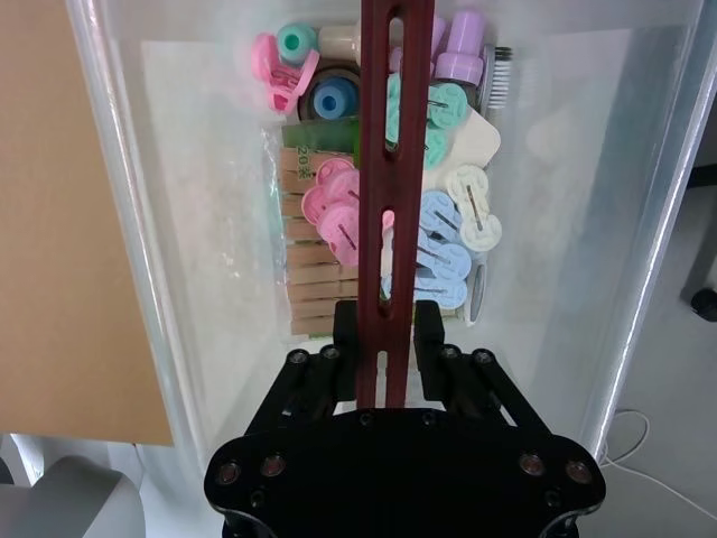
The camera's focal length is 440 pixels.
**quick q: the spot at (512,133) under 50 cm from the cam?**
Yep.

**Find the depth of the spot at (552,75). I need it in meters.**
0.253 m.

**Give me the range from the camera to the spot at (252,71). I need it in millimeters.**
262 mm.

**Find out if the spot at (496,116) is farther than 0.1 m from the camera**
Yep.

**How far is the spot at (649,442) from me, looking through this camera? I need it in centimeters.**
112.4 cm.

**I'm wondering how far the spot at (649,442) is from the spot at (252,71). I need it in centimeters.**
131.6 cm.

